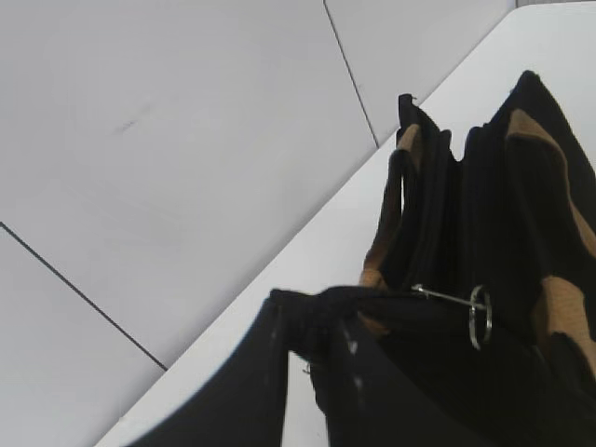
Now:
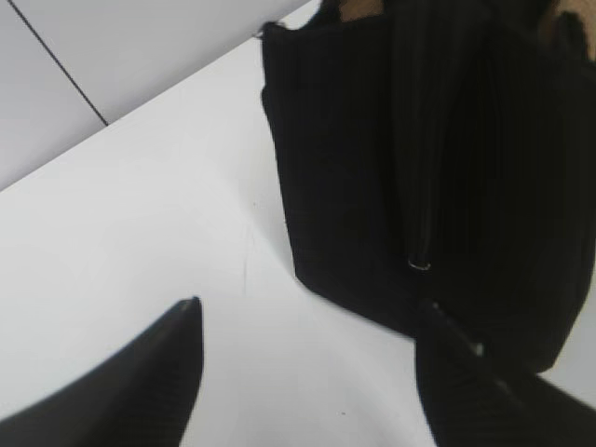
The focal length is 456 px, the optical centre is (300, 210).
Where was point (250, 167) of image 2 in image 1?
[309, 388]
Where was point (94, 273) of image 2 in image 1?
out of view
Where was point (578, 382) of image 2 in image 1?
out of view
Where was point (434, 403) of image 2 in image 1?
on the gripper
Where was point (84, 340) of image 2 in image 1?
out of view
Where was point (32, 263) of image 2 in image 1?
out of view
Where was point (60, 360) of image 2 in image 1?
out of view
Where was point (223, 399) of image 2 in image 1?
out of view
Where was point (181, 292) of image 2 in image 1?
out of view
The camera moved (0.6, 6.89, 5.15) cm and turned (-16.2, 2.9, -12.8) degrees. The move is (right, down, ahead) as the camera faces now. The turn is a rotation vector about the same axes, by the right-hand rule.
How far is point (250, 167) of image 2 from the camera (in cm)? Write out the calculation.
Match in image 1: (309, 388)
Lens distortion: small
Without the rotation = (309, 388) rotated by (16.2, -2.9, 12.8) degrees = (263, 247)
Shift in y = 247 - 167 = 80 px
Pixels from centre = 247 - 210 = 37 px
Depth = (focal length * move down - pixels from centre * move ahead) / shift = (456 * 6.89 - 37 * 5.15) / 80 = (3141.84 - 190.55) / 80 = 2951.29 / 80 = 36.9 cm
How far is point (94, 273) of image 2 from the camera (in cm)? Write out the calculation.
Match in image 1: out of view, so can't triangulate
Estimated depth: about 34.5 cm
